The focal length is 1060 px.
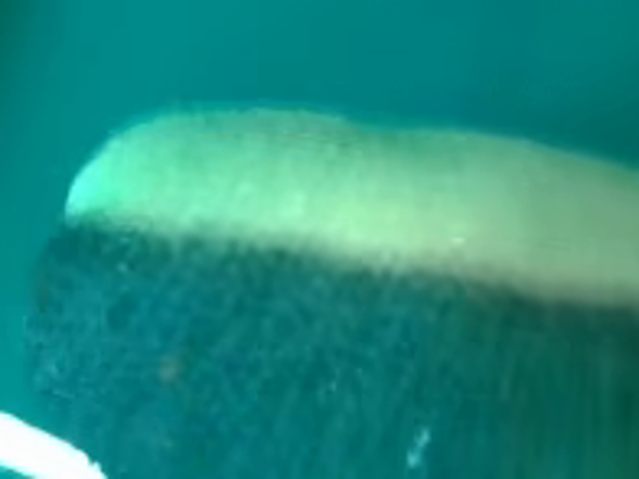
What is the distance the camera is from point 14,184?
17.0cm

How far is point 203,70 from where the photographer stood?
161 millimetres

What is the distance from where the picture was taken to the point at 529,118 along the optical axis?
0.512 ft

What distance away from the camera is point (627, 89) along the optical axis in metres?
0.153

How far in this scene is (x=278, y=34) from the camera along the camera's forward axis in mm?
158

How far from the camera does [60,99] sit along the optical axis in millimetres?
166

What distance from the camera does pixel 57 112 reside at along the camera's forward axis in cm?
16.6

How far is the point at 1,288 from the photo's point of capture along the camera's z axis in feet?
0.577

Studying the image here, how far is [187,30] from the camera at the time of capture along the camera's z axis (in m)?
0.160
